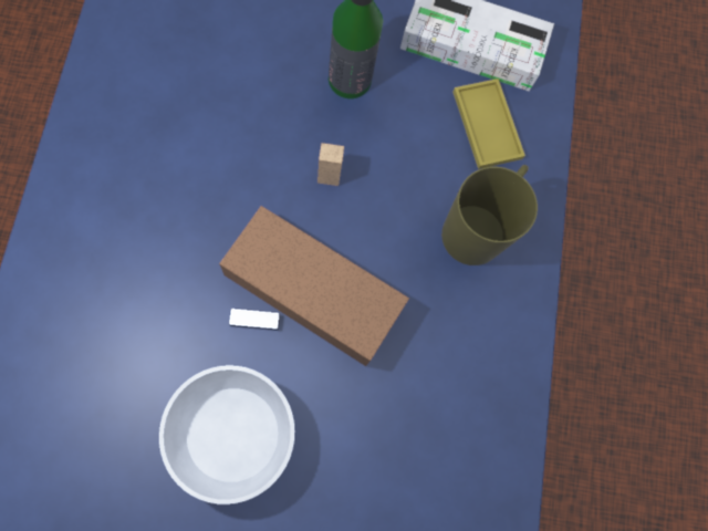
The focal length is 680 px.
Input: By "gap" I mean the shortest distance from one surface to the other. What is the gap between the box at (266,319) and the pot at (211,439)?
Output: approximately 6.8 centimeters
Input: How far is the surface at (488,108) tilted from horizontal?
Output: approximately 0°
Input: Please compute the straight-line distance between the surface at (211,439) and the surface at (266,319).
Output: approximately 16.4 centimeters
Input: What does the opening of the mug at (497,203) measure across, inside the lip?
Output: approximately 9.4 centimeters
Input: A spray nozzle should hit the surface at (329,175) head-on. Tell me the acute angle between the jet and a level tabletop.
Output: approximately 0°
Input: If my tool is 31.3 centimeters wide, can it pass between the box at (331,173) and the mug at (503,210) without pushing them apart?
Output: no
